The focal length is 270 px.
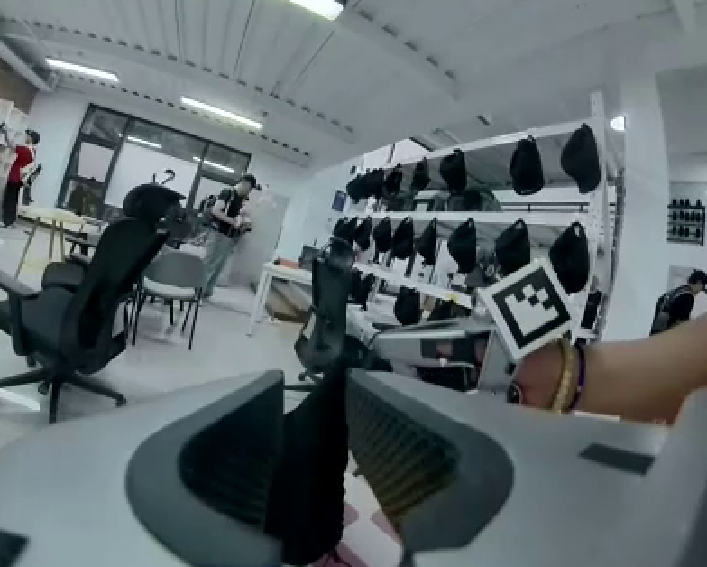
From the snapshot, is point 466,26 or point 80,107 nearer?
point 466,26

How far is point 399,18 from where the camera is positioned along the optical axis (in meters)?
1.487

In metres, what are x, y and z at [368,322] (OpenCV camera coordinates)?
(0.103, 0.258, 1.827)

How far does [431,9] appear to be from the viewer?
4.404 ft

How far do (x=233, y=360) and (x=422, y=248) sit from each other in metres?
1.679

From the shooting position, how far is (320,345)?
1.648m

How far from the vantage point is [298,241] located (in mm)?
4745

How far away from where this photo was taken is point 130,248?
78.7cm

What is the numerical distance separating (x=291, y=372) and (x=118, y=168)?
4.234 metres

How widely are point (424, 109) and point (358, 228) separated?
68.95 inches

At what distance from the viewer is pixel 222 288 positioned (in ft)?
13.387

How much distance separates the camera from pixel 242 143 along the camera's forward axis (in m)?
3.992

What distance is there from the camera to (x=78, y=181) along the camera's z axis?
3006 millimetres

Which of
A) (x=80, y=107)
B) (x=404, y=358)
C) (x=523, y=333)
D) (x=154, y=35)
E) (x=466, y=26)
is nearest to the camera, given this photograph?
(x=523, y=333)

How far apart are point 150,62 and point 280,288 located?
3964 mm

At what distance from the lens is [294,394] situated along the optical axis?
1905mm

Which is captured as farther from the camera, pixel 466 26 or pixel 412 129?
pixel 412 129

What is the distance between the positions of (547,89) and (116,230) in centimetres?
287.6

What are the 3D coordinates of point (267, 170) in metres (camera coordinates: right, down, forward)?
(-1.476, -1.960, 4.306)

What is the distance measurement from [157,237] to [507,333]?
118.3 cm

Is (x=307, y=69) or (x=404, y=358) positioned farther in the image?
(x=307, y=69)

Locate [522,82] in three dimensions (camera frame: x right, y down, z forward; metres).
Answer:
(1.472, -1.591, 1.742)

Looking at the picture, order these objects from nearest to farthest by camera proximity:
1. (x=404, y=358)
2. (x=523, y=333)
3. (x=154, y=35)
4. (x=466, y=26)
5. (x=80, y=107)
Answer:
(x=523, y=333), (x=404, y=358), (x=466, y=26), (x=154, y=35), (x=80, y=107)
